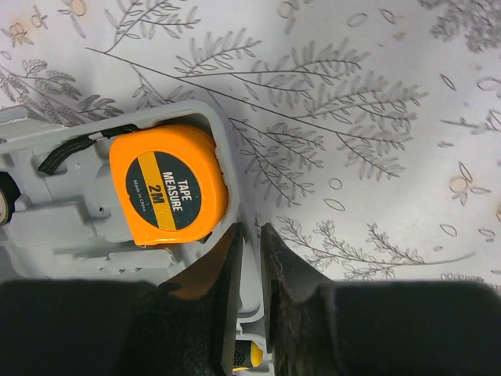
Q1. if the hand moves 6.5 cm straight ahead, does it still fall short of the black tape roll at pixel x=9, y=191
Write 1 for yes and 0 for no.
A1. 0

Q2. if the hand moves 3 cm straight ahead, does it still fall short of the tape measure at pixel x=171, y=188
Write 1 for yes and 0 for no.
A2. 0

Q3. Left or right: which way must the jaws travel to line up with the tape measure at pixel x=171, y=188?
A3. Left

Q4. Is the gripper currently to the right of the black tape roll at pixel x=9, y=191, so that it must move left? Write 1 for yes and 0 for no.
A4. 1

